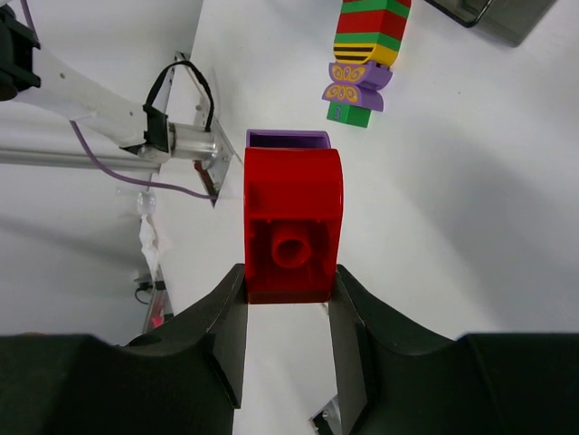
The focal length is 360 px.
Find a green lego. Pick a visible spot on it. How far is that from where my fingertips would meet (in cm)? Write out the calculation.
Where the fingertips would meet: at (289, 273), depth ≈ 14.9 cm
Green lego: at (353, 115), depth ≈ 36.1 cm
Forward = object depth − fingertip depth = 36.1 − 14.9 = 21.2 cm
Right of the fingertips ≈ 6.1 cm
Down from the fingertips ≈ -12.9 cm
Straight-line distance = √(forward² + right² + down²) = √(21.2² + 6.1² + (-12.9)²) = 25.6 cm
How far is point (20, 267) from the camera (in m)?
1.182
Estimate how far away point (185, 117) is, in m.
0.808
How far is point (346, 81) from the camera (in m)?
0.355
